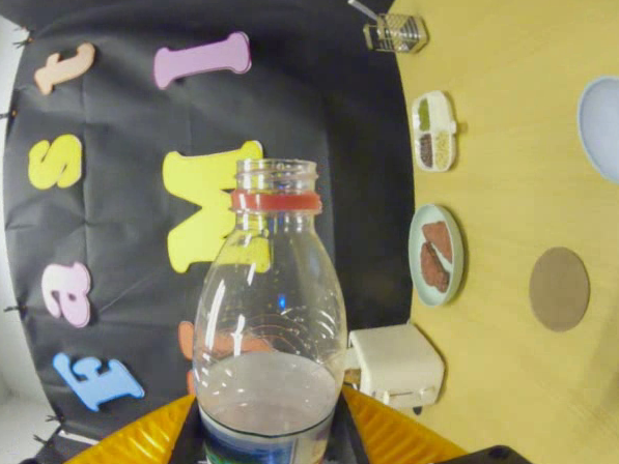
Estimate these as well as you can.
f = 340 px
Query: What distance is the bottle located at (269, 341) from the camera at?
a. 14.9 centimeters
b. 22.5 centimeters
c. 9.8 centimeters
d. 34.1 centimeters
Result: c.
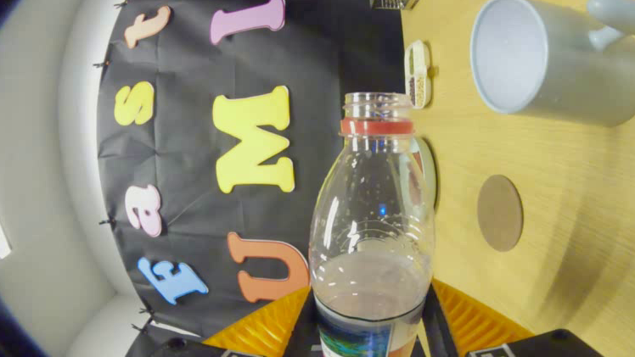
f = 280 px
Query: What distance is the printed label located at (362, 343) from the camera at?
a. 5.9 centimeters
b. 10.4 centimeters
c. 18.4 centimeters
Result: b.
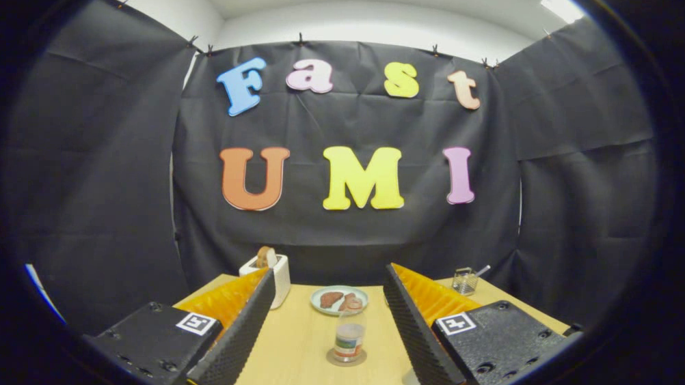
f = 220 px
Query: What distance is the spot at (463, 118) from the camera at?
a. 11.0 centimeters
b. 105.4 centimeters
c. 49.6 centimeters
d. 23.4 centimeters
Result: b.
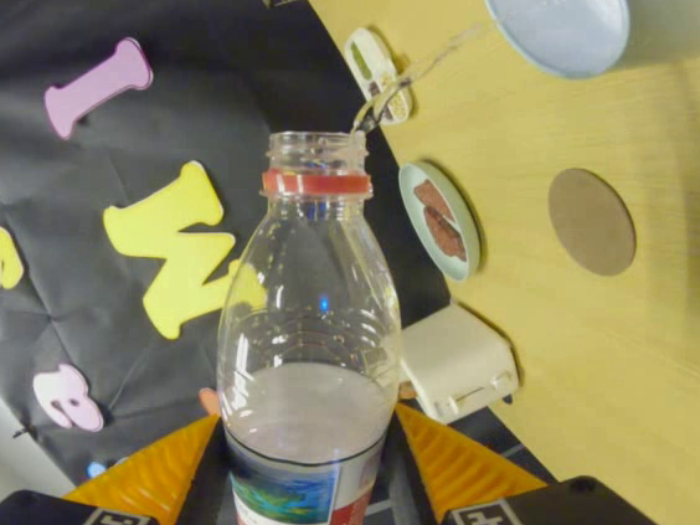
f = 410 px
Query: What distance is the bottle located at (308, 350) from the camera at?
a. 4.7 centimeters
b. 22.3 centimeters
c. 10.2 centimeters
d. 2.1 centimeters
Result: c.
